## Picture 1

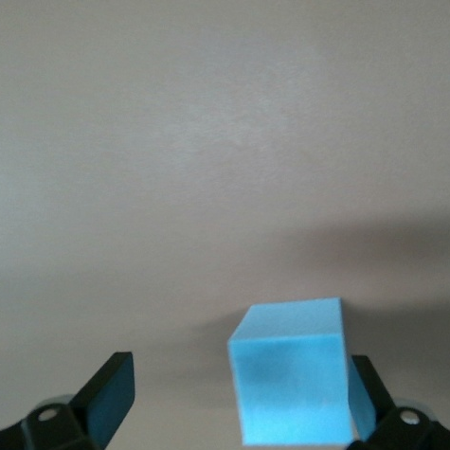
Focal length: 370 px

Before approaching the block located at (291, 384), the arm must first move 2.2cm right and 1.9cm down.
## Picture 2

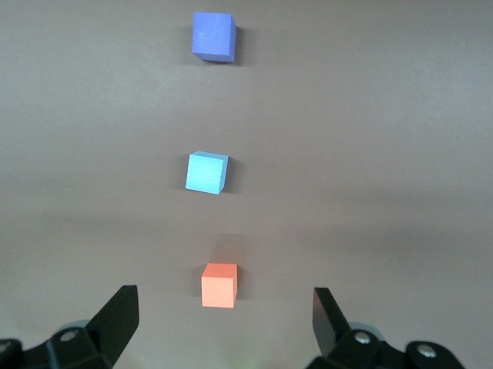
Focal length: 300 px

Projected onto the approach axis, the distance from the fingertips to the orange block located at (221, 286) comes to 38.2cm.
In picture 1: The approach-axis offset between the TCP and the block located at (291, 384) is 1.4cm.
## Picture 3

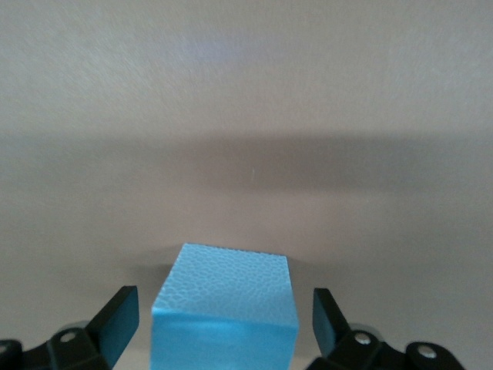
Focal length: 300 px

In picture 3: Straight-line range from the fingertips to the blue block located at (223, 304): 3.7cm.
